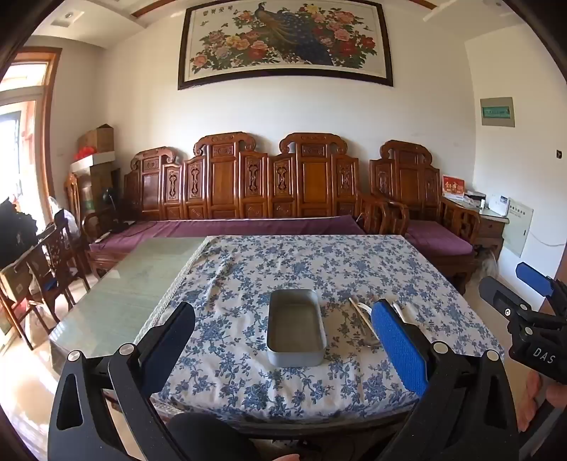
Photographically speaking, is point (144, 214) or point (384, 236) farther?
point (144, 214)

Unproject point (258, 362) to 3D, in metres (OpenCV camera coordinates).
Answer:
(-0.052, 0.257, 0.410)

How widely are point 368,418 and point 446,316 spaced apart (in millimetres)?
373

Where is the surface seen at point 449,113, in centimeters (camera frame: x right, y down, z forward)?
(156.3, -120.0, 132.9)

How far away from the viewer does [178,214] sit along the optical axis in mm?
1681

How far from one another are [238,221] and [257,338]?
120.1 centimetres

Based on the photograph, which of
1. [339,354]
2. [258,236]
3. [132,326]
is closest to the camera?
[339,354]

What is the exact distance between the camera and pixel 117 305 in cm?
54.0

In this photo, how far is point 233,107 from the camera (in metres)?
1.473

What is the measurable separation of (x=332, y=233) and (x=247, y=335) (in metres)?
0.965

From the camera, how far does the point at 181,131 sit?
1544 mm

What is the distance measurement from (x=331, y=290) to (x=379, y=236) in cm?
52.9

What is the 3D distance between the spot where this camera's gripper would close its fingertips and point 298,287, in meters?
0.547

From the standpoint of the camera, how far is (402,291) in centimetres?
61.4

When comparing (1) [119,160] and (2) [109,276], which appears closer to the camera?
(2) [109,276]

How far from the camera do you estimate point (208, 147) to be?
1569 mm

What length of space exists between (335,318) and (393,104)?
5.811 ft

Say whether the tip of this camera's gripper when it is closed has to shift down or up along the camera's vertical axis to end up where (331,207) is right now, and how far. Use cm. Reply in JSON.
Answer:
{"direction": "up", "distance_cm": 29.0}

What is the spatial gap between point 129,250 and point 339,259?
4.192ft

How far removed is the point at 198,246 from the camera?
93.4cm

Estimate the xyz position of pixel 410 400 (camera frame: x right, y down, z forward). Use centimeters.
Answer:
(26.4, 33.0, 30.2)

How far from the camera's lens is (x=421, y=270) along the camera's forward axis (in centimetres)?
71.7

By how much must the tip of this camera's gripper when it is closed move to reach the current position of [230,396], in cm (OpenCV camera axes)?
(-10.0, 26.1, 19.9)

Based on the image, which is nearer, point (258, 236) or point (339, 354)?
point (339, 354)

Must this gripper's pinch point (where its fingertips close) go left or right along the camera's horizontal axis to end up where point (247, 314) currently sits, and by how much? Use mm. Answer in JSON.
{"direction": "left", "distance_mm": 95}

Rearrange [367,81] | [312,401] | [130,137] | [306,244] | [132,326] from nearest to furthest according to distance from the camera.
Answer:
[312,401] < [132,326] < [306,244] < [367,81] < [130,137]

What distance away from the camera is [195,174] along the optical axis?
162.3 centimetres
